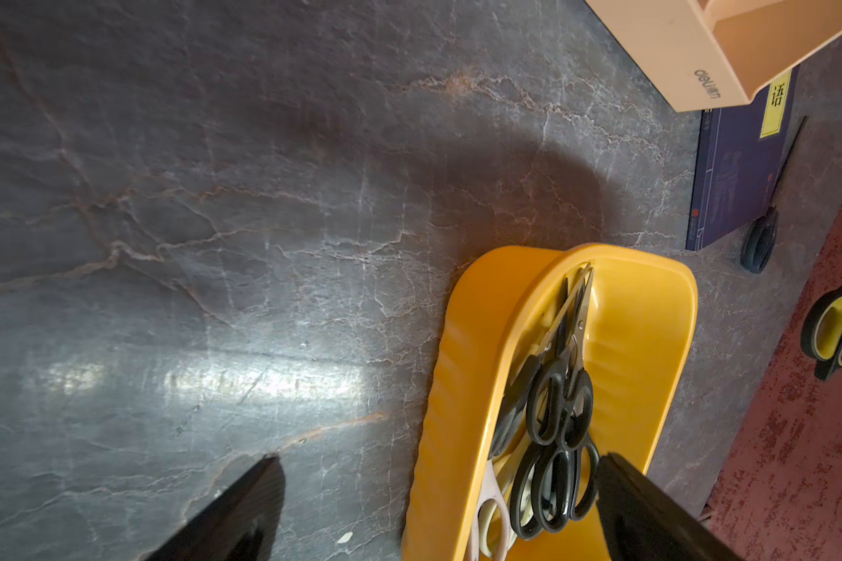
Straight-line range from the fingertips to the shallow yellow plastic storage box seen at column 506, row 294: 7.1 cm.
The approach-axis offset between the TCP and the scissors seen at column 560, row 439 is 8.7 cm.
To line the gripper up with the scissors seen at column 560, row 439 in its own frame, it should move 8.0 cm right and 9.3 cm down.
